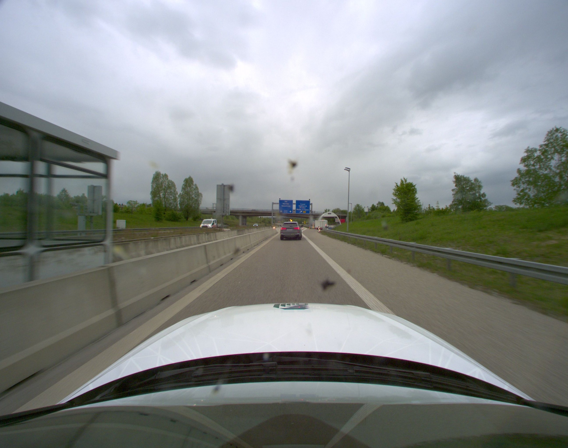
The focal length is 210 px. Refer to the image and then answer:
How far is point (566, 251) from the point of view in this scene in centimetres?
731

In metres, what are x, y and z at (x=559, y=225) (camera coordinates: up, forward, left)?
(-0.12, 9.59, -12.25)

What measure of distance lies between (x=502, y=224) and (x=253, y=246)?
596 inches

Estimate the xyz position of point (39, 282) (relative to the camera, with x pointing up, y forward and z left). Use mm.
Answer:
(-659, 2361, 2754)

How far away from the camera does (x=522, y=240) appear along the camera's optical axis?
30.5ft

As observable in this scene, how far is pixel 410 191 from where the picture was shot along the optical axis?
27.6 m

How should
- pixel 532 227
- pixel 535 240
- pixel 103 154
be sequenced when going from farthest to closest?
pixel 532 227
pixel 535 240
pixel 103 154

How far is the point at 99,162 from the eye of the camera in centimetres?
368

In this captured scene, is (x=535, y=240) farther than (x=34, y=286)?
Yes

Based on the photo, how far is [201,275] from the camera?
6074 mm

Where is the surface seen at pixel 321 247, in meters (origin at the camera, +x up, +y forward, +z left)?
(-1.57, 13.68, -2.17)

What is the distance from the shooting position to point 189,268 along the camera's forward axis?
5545mm

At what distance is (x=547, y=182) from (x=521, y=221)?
42.1 ft

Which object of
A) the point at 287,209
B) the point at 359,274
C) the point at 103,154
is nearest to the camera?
the point at 103,154

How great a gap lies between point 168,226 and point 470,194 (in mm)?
65680

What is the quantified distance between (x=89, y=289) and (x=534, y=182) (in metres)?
30.9

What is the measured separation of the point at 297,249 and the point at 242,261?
432 cm

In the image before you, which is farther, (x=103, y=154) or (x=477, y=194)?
(x=477, y=194)

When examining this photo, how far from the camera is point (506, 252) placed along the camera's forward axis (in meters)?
8.65

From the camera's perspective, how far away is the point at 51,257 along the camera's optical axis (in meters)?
2.85

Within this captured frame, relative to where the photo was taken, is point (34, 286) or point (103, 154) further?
point (103, 154)

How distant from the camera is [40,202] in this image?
262 centimetres

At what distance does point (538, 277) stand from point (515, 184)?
25615 millimetres
